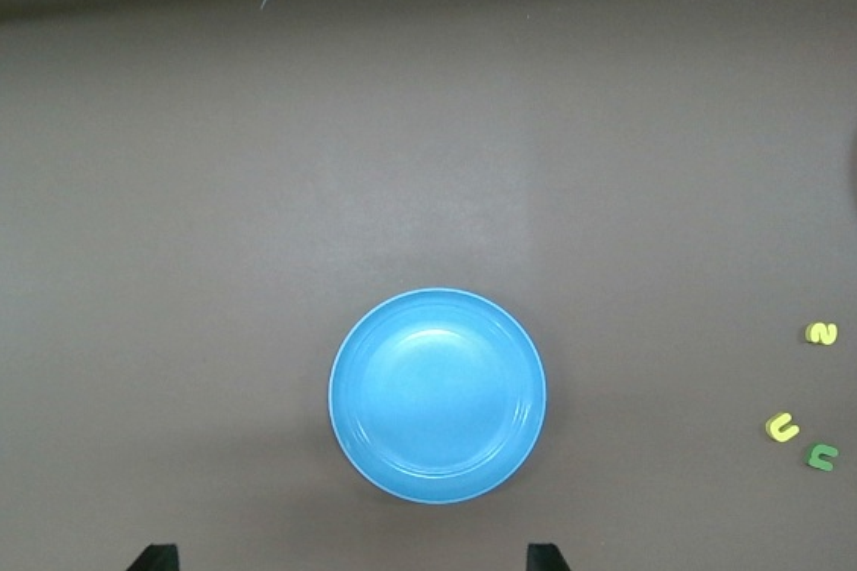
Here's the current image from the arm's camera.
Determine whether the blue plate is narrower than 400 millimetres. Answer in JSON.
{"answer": true}
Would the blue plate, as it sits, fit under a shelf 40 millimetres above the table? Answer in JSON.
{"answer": true}
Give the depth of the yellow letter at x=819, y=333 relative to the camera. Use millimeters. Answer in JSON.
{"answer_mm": 549}
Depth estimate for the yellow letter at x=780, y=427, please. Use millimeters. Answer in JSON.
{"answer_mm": 554}
